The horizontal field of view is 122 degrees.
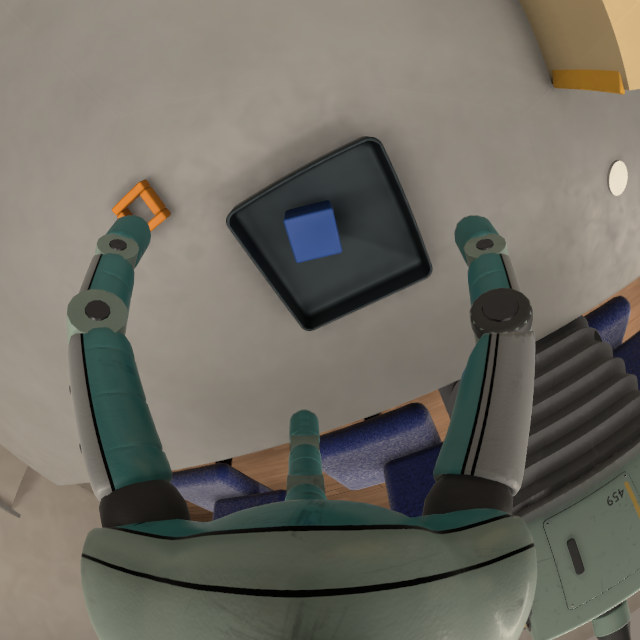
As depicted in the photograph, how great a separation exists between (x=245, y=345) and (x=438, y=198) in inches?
10.29

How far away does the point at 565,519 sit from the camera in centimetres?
26.1

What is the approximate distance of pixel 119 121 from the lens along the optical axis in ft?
0.602

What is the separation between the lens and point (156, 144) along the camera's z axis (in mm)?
204

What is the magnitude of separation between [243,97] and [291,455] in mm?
259

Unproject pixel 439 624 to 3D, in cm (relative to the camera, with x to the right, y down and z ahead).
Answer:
(1.2, 3.1, 1.7)

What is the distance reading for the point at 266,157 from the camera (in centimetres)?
22.3

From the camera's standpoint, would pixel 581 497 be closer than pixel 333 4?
No

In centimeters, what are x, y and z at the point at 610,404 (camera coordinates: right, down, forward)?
(39.0, 11.3, 25.6)

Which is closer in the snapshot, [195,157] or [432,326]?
[195,157]

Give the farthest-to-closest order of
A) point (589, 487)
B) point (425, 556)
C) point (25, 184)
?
point (589, 487) → point (25, 184) → point (425, 556)

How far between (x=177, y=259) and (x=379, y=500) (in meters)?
3.174

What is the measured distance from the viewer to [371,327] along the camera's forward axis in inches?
13.25

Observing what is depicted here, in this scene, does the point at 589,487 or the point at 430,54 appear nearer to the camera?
the point at 430,54

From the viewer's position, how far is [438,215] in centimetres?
26.0

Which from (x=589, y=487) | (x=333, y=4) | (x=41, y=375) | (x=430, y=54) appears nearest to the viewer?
(x=333, y=4)

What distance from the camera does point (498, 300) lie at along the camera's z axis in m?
0.071

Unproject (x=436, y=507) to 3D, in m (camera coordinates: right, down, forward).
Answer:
(0.022, 0.035, 0.046)

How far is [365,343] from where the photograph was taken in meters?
0.351

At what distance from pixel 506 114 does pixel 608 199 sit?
0.670ft

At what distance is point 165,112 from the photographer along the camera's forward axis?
188 mm

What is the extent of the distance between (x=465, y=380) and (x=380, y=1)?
0.281 meters

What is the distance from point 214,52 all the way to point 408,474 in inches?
44.72
